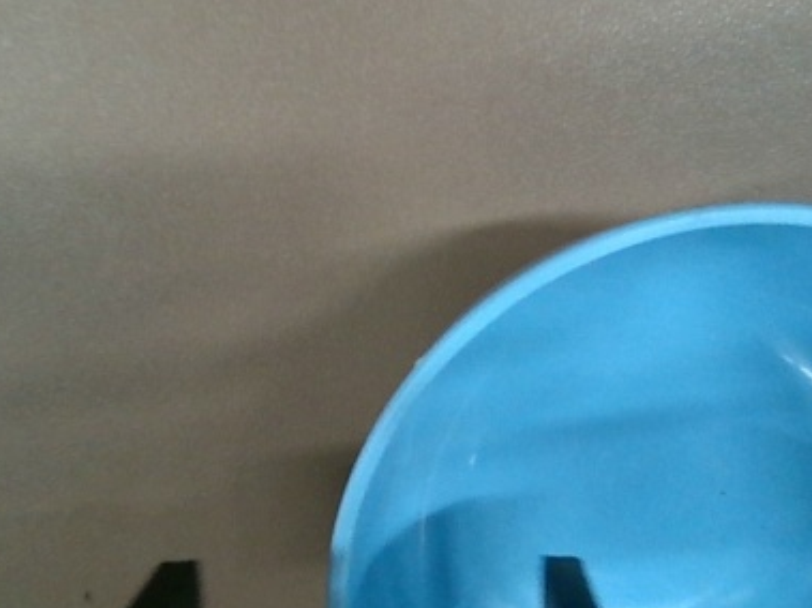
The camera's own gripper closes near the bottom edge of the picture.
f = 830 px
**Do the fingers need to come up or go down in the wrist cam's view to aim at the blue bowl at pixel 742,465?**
up

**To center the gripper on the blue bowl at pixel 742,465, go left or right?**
right

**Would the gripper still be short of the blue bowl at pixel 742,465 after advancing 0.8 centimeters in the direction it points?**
yes

